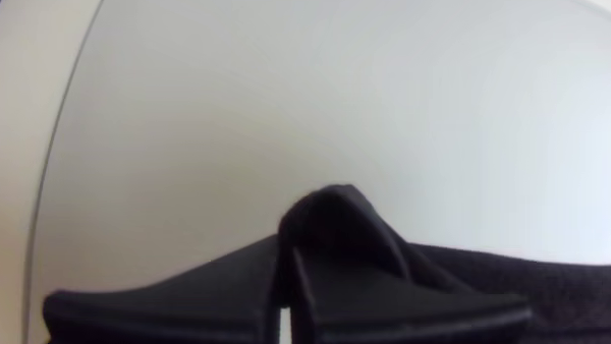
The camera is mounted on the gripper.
I'd like the distance from the camera to pixel column 568, row 167. Reply in plain English.
=> Roughly 65.3 centimetres.
Depth reading at pixel column 327, row 174? Reply in plain English.
=> It's 66.3 centimetres away.
Checking: how far is pixel column 54, row 87 from my camera right now? Reply in plain English.
=> The depth is 71.6 centimetres.
